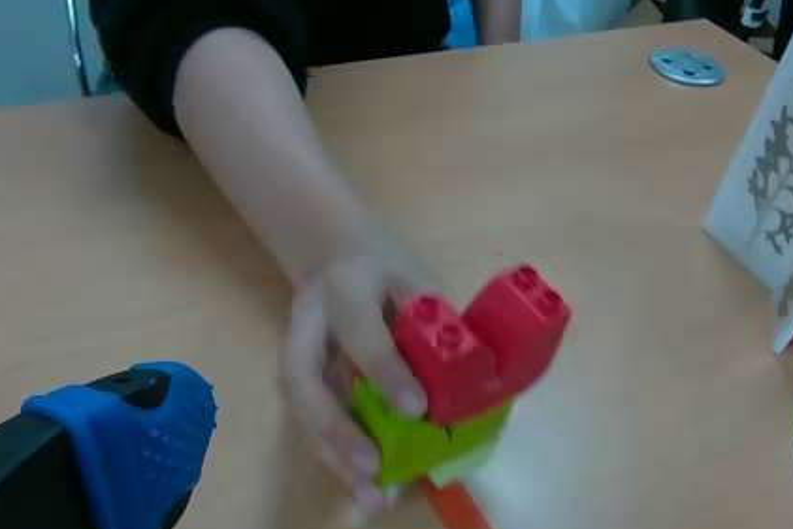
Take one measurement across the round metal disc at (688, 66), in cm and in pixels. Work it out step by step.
True size ≈ 7.2 cm
Edge pixels: (650, 59), (724, 74)
Apparent size = √((724 − 650)² + (74 − 59)²) = 76 px
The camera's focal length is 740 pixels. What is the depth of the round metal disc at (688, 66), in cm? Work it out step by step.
Depth = focal length × true size / apparent size = 740 × 7.2 / 76 = 70.1 cm
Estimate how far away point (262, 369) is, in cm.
39.9
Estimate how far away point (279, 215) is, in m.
0.401
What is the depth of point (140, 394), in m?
0.095
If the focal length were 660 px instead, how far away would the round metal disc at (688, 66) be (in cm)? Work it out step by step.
Depth = focal length × true size / apparent size = 660 × 7.2 / 76 = 62.5 cm
